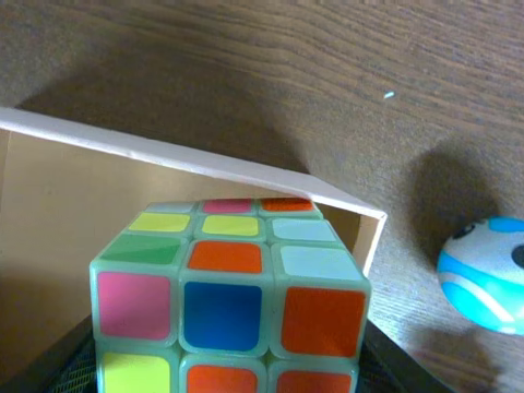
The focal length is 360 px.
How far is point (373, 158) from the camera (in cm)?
20.8
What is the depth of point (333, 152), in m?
0.208
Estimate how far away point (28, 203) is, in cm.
22.0
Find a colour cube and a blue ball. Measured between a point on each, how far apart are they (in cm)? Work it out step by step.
Colour cube: at (233, 295), depth ≈ 6.8 cm
Blue ball: at (502, 274), depth ≈ 16.3 cm
Offset across the image ≈ 13.2 cm
Depth offset = 16.3 - 6.8 = 9.5 cm
Straight-line distance = sqrt(offset across the image^2 + depth offset^2) = sqrt(13.2^2 + 9.5^2) = 16.3 cm
